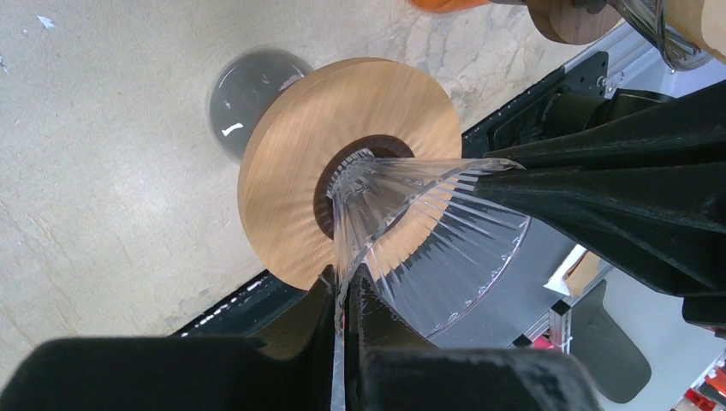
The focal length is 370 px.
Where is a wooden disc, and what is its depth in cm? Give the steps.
Pixel: (366, 98)
Edge pixels: (246, 233), (428, 76)
Size in pixels = sqrt((428 - 246)^2 + (233 - 76)^2) = 240 px
Real size ≈ 10.6 cm
Distance = focal length * real size / size in pixels = 370 * 10.6 / 240 = 16.3 cm
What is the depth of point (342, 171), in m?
0.17
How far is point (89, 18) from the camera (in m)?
0.20
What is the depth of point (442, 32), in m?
0.33
